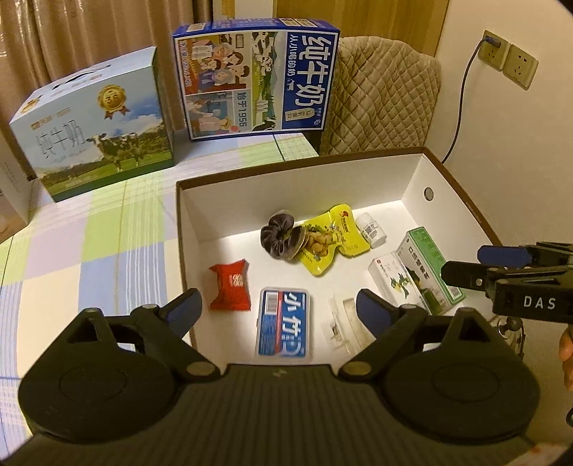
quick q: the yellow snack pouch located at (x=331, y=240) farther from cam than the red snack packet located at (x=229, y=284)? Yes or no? Yes.
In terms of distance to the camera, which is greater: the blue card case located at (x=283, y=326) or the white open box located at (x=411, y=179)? white open box
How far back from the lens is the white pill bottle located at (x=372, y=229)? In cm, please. 35.7
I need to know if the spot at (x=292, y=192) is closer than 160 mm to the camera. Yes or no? No.
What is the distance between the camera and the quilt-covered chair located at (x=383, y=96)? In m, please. 0.572
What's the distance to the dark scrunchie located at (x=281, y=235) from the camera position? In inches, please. 13.4
